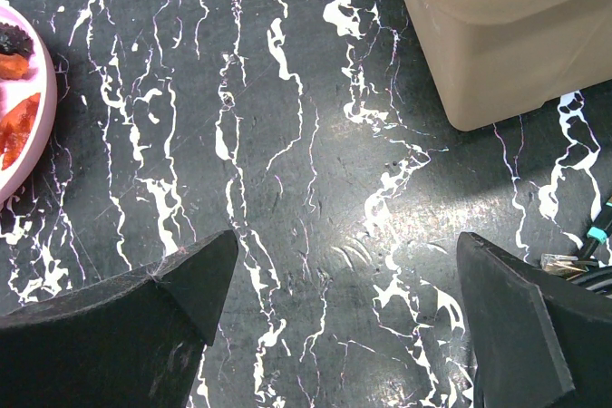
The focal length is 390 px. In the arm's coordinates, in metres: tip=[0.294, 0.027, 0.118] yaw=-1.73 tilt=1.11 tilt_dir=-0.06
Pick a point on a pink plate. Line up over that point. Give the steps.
Pink plate: at (8, 91)
Going straight down, the gripper lands at: (383, 258)
Gap right in the image ≈ -0.307 m
Gap up in the image ≈ 0.142 m
Image right, in the arm's axes = (cos(yaw), sin(yaw)) = (cos(-1.73), sin(-1.73)) = (-0.159, -0.987)
Image up, in the arm's axes = (-sin(yaw), cos(yaw)) = (0.987, -0.159)
Move = gap right × image right + gap up × image up = -0.307 × (-0.159, -0.987) + 0.142 × (0.987, -0.159) = (0.189, 0.280) m
New position = tip + move = (0.294, 0.027) + (0.189, 0.280) = (0.483, 0.307) m
Length of the move = √(0.189² + 0.280²) = 0.338 m
Already lined up (within 0.02 m)? 0.338 ≥ 0.02, so no
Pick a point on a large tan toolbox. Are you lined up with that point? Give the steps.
Large tan toolbox: at (529, 35)
Going straight down, the gripper lands at: (383, 258)
Gap right in the image ≈ 0.073 m
Gap up in the image ≈ 0.074 m
Image right, in the arm's axes = (cos(yaw), sin(yaw)) = (cos(-1.73), sin(-1.73)) = (-0.159, -0.987)
Image up, in the arm's axes = (-sin(yaw), cos(yaw)) = (0.987, -0.159)
Move = gap right × image right + gap up × image up = 0.073 × (-0.159, -0.987) + 0.074 × (0.987, -0.159) = (0.061, -0.084) m
New position = tip + move = (0.294, 0.027) + (0.061, -0.084) = (0.355, -0.057) m
Length of the move = √(0.061² + (-0.084)²) = 0.104 m
Lined up (within 0.02 m)? 0.104 ≥ 0.02, so no
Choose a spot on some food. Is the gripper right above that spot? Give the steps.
Food: at (16, 124)
Going straight down, the gripper lands at: (383, 258)
Gap right in the image ≈ -0.277 m
Gap up in the image ≈ 0.105 m
Image right, in the arm's axes = (cos(yaw), sin(yaw)) = (cos(-1.73), sin(-1.73)) = (-0.159, -0.987)
Image up, in the arm's axes = (-sin(yaw), cos(yaw)) = (0.987, -0.159)
Move = gap right × image right + gap up × image up = -0.277 × (-0.159, -0.987) + 0.105 × (0.987, -0.159) = (0.148, 0.257) m
New position = tip + move = (0.294, 0.027) + (0.148, 0.257) = (0.442, 0.284) m
Length of the move = √(0.148² + 0.257²) = 0.297 m
Lined up (within 0.02 m)? 0.297 ≥ 0.02, so no
